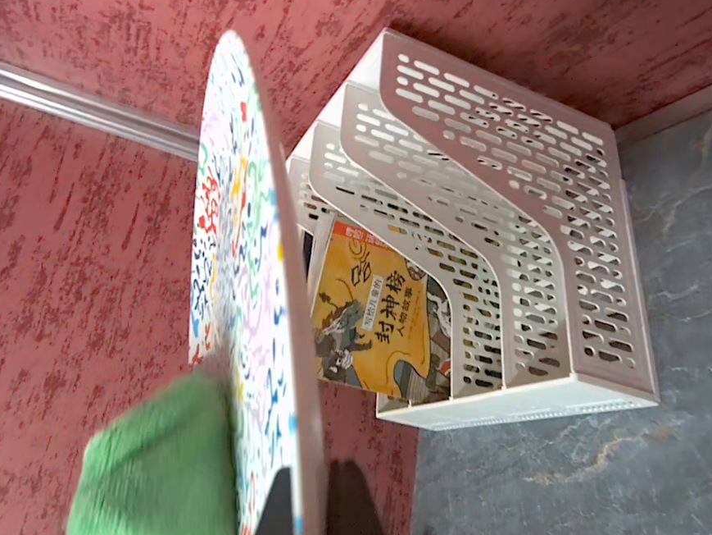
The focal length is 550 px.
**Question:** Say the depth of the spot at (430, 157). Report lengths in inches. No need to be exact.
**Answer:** 22 inches.

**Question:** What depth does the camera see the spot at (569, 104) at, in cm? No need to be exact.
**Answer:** Depth: 58 centimeters.

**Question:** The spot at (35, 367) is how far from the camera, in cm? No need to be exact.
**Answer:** It's roughly 67 centimeters from the lens.

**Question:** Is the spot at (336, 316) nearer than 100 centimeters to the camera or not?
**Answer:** Yes

